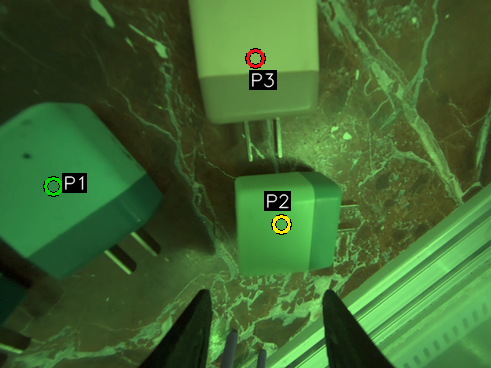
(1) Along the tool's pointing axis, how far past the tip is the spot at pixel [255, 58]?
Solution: Roughly 0.6 inches.
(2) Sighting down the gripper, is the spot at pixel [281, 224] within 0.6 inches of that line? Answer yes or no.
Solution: No.
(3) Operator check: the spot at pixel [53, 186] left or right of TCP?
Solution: Left.
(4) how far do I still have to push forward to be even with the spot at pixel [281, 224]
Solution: Roughly 0.4 inches.
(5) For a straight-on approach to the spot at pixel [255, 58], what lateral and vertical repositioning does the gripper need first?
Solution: Left by 0.1 inches, then up by 3.6 inches.
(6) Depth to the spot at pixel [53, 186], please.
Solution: Roughly 2.5 inches.
